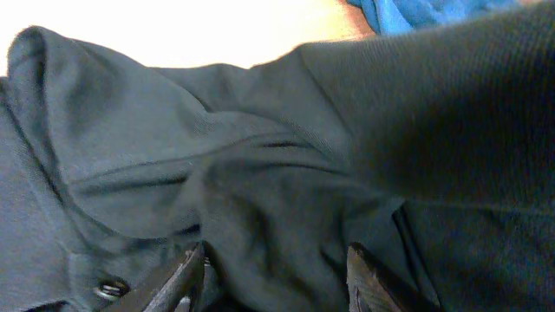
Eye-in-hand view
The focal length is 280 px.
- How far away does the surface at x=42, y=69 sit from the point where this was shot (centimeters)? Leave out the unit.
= 13.1
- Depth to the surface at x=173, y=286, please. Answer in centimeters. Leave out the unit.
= 6.8
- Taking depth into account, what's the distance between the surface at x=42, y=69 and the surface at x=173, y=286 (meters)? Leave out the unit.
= 0.128
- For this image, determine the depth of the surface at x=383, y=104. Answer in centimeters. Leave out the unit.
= 12.4
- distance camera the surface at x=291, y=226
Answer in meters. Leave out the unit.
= 0.137
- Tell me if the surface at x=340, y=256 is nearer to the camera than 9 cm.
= no
